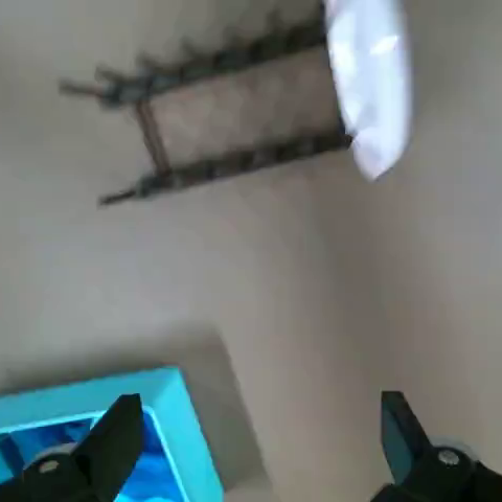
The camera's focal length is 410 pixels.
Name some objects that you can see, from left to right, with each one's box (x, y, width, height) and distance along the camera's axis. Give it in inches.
dark metal rack: [60, 8, 291, 198]; 17.6 in
white plastic bag: [325, 0, 87, 180]; 10.1 in

